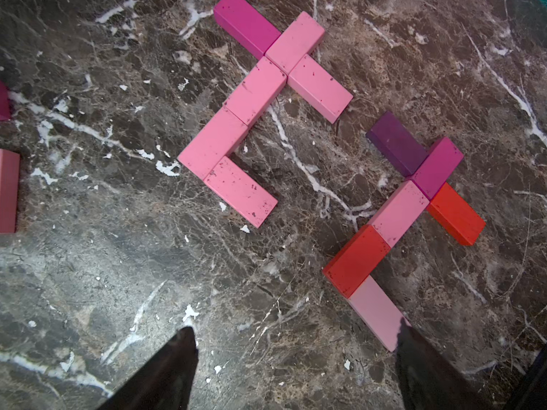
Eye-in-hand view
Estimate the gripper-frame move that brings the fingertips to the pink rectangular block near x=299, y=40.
Right by 0.2 centimetres, up by 11.1 centimetres and forward by 21.4 centimetres.
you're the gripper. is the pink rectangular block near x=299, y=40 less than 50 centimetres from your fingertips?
Yep.
